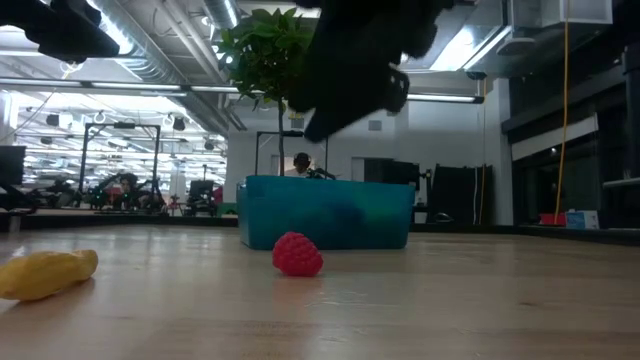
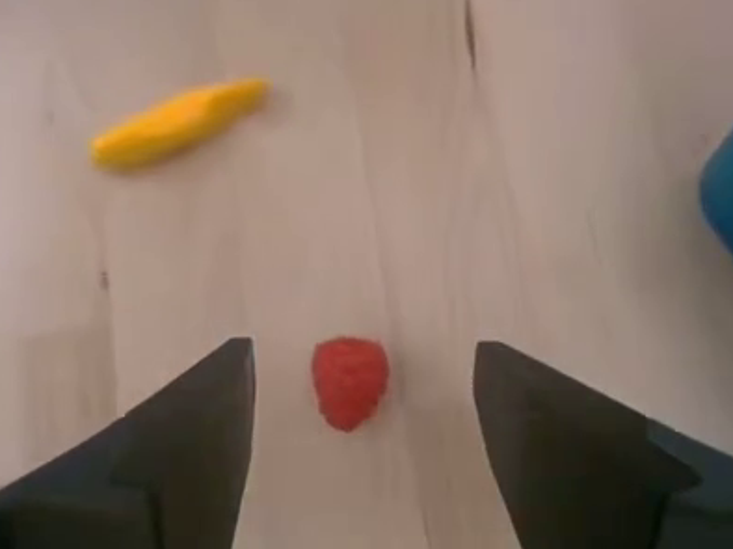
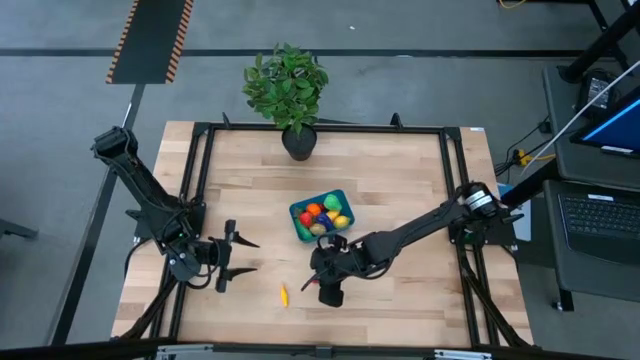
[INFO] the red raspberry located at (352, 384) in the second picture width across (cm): 2.2
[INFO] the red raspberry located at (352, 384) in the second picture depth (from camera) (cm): 17.9
